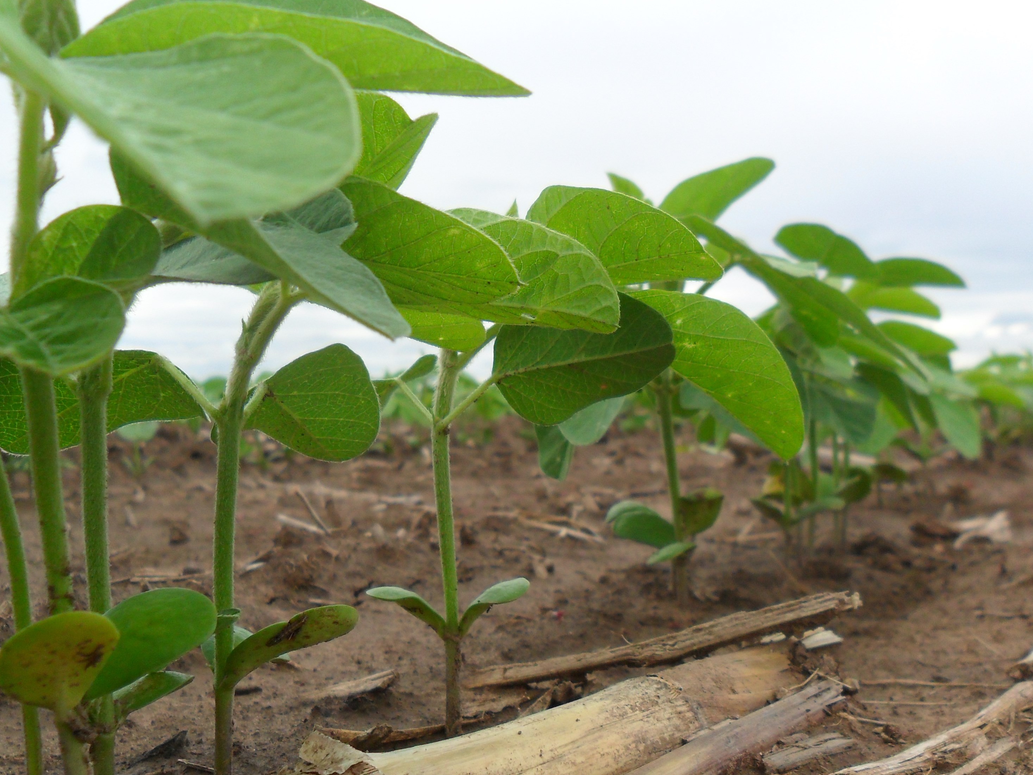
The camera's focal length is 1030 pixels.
Operator: How far back from the green leaf near <301, 22> is the spot at <345, 412> along the optical axis?
Robot: Roughly 76 mm.
Operator: Of the young soybean plant near <308, 235> and the soybean plant near <695, 379>, which is a longer way from the camera?
Robot: The soybean plant lies farther out.
Operator: What's nearer the camera in this picture, the spot at <242, 61> or the spot at <452, 245>?
Robot: Should be the spot at <242, 61>.
